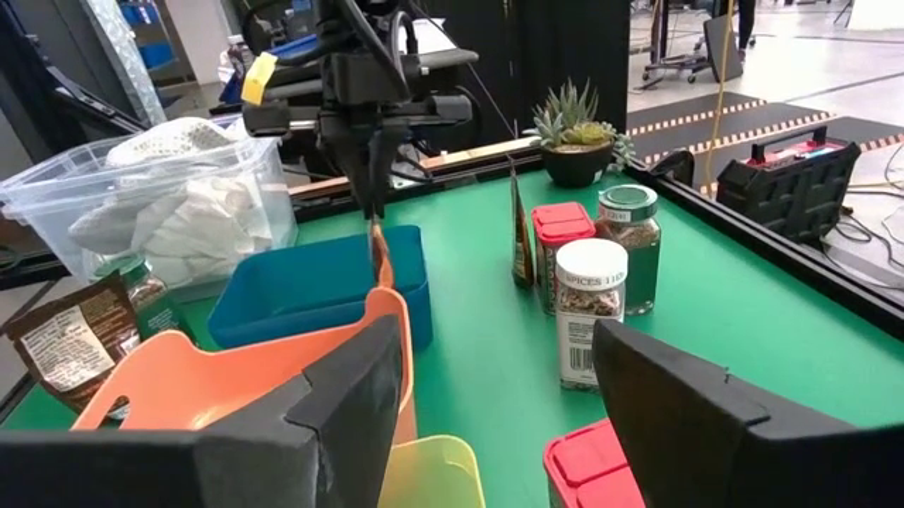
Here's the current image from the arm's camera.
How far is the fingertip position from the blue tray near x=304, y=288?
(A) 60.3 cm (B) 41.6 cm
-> B
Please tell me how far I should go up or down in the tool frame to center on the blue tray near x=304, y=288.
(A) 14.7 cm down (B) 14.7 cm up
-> A
